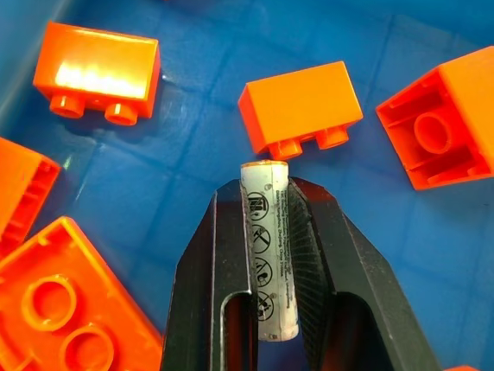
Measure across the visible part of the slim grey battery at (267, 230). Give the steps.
Actual size ≈ 4.9 cm
Edges: (263, 161), (275, 341)
Size in pixels = √((275 − 263)² + (341 − 161)²) = 180 px
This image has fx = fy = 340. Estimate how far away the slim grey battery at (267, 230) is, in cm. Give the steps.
Depth = focal length × actual size / size in pixels = 340 × 4.9 / 180 = 9.3 cm
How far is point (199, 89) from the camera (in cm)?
11.7
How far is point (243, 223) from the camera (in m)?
0.07
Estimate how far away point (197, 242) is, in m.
0.07
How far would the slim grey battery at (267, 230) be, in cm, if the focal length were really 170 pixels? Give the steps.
Depth = focal length × actual size / size in pixels = 170 × 4.9 / 180 = 4.6 cm
